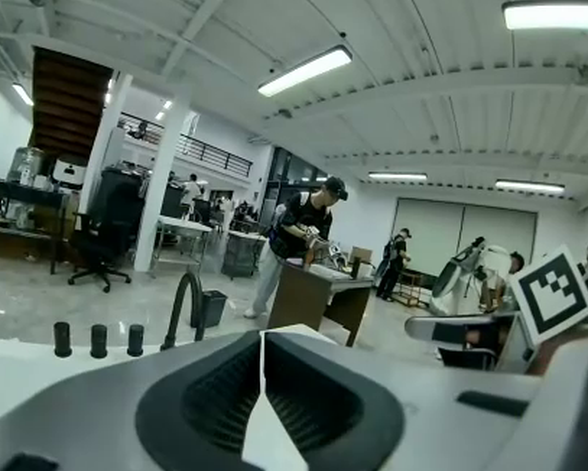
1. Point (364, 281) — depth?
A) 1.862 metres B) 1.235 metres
A) 1.862 metres
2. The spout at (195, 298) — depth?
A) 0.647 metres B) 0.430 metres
B) 0.430 metres
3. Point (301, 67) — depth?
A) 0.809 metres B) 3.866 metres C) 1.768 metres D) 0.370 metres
C) 1.768 metres
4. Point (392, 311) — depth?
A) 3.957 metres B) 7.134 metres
A) 3.957 metres
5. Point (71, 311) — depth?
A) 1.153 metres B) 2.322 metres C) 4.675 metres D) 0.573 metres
A) 1.153 metres
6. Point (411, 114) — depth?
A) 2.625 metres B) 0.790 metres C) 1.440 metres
A) 2.625 metres
